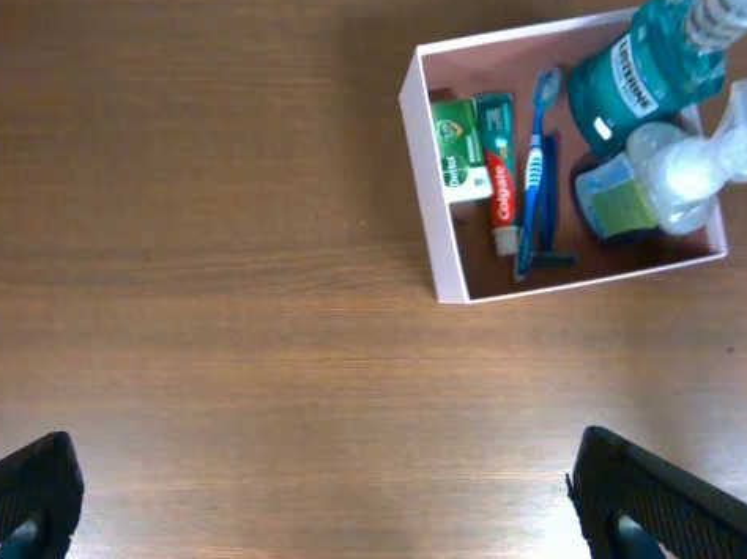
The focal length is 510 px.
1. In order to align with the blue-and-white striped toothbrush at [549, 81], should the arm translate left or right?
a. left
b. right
b. right
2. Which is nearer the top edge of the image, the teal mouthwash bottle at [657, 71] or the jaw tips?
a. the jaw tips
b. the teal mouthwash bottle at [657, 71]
b. the teal mouthwash bottle at [657, 71]
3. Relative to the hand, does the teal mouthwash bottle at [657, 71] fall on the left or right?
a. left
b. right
b. right
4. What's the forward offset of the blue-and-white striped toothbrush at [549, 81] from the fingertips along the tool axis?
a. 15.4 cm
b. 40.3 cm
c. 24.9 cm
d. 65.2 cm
b. 40.3 cm
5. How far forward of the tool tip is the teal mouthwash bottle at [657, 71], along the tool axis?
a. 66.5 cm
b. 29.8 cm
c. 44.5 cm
b. 29.8 cm
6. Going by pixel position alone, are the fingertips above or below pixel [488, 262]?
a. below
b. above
a. below
